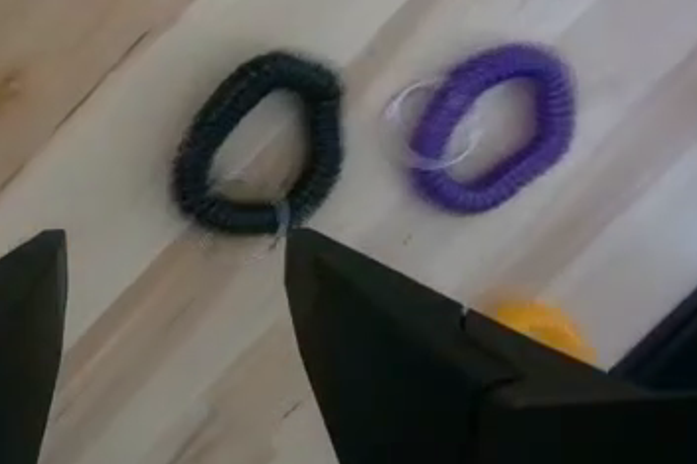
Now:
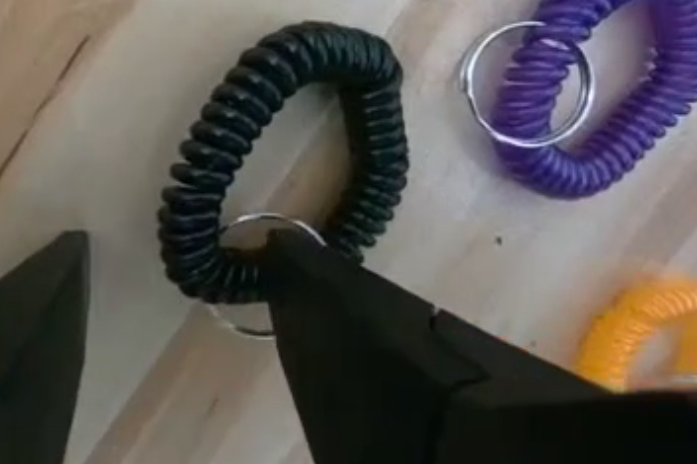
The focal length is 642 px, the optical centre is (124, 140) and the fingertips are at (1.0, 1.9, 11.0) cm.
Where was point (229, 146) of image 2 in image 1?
[221, 124]
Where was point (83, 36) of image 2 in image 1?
[143, 32]
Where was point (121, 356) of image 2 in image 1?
[121, 258]
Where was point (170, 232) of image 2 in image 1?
[177, 169]
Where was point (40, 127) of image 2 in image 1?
[105, 85]
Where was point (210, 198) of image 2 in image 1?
[205, 159]
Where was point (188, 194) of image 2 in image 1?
[192, 152]
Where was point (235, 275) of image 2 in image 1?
[215, 208]
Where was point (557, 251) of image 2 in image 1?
[451, 258]
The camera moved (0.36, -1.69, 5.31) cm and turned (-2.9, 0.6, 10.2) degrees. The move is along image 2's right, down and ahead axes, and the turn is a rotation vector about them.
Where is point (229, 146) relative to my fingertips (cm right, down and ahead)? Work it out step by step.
In image 1: (221, 124)
Lens distortion: small
Without the rotation = (221, 124) rotated by (2.9, -0.6, -10.2) degrees = (207, 75)
Parallax in y = 75 - 146 = -71 px
Pixels from centre = 75 - 140 = -65 px
Depth = (focal length * move down - pixels from centre * move ahead) / parallax = (642 * (-1.69) - (-65) * 5.31) / (-71) = (-1084.98 - (-345.15)) / (-71) = -739.83 / (-71) = 10.4 cm
Right of the camera = (x - centre x) * depth / focal length = (229 - 124) * 10.4 / 642 = 1.7 cm
Down from the camera = (y - centre y) * depth / focal length = (146 - 140) * 10.4 / 642 = 0.1 cm
Offset = (right, down, depth) - fingertips = (1.7, 0.1, 10.4) - (1.0, 1.9, 11.0) = (0.7, -1.8, -0.6) cm
If I closed now, would that point be between the fingertips? no
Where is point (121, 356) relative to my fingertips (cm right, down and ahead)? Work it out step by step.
In image 1: (121, 258)
Lens distortion: small
Without the rotation = (121, 258) rotated by (2.9, -0.6, -10.2) degrees = (132, 224)
Parallax in y = 224 - 356 = -132 px
Pixels from centre = 224 - 140 = 84 px
Depth = (focal length * move down - pixels from centre * move ahead) / parallax = (642 * (-1.69) - 84 * 5.31) / (-132) = (-1084.98 - 446.04) / (-132) = -1531.02 / (-132) = 11.6 cm
Right of the camera = (x - centre x) * depth / focal length = (121 - 124) * 11.6 / 642 = -0.1 cm
Down from the camera = (y - centre y) * depth / focal length = (356 - 140) * 11.6 / 642 = 3.9 cm
Offset = (right, down, depth) - fingertips = (-0.1, 3.9, 11.6) - (1.0, 1.9, 11.0) = (-1.1, 2.0, 0.6) cm
If I closed now, would that point be between the fingertips? no
